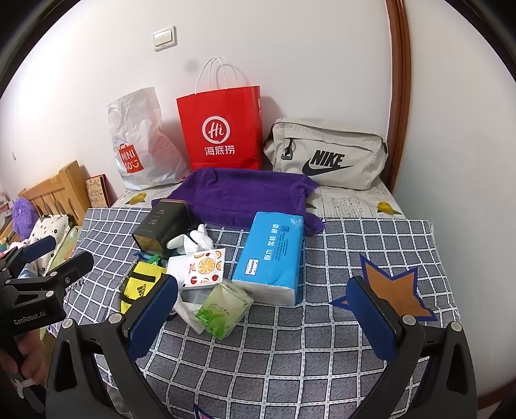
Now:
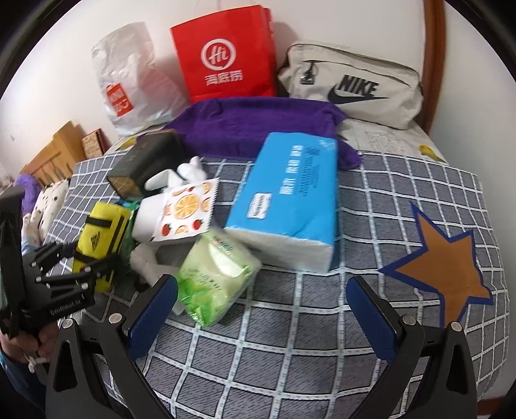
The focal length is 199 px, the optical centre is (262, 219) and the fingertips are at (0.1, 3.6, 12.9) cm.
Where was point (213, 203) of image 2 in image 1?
[223, 265]
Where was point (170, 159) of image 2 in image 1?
[181, 224]
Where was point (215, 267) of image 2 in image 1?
[226, 302]
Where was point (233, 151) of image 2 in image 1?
[230, 222]
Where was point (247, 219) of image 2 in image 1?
[245, 275]
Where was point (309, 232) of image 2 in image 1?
[280, 282]
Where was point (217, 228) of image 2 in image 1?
[227, 280]
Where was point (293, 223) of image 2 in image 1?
[271, 277]
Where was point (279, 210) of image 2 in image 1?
[263, 269]
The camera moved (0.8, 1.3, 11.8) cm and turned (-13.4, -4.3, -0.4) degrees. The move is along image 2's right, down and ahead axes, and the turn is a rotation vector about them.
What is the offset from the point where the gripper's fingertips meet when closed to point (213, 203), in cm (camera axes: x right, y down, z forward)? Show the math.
Same point in image 1: (223, 265)
Lens distortion: small
With the camera's turn undone = (223, 265) rotated by (13.4, 4.3, 0.4) degrees = (239, 217)
Shift in x = 239 - 213 = 26 px
Pixels from centre = 239 - 262 = -23 px
Depth = (focal length * move right - pixels from centre * move ahead) / shift = (199 * 0.8 - (-23) * 11.8) / 26 = (159.2 - (-271.4)) / 26 = 430.6 / 26 = 16.6 cm
Right of the camera = (x - centre x) * depth / focal length = (213 - 262) * 16.6 / 199 = -4.1 cm
Down from the camera = (y - centre y) * depth / focal length = (203 - 219) * 16.6 / 199 = -1.3 cm
From the fingertips = (right, down, depth) - fingertips = (-4.1, -1.3, 16.6) - (0.1, 3.6, 12.9) = (-4.2, -4.9, 3.7) cm
Between the fingers? no
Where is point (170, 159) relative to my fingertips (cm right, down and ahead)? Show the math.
Same point in image 1: (181, 224)
Lens distortion: too large to triangulate
Depth ~ 28.2 cm
Right of the camera ~ -14.5 cm
Down from the camera ~ -9.5 cm
From the fingertips = (right, down, depth) - fingertips = (-14.5, -9.5, 28.2) - (0.1, 3.6, 12.9) = (-14.6, -13.1, 15.3) cm
Between the fingers? no
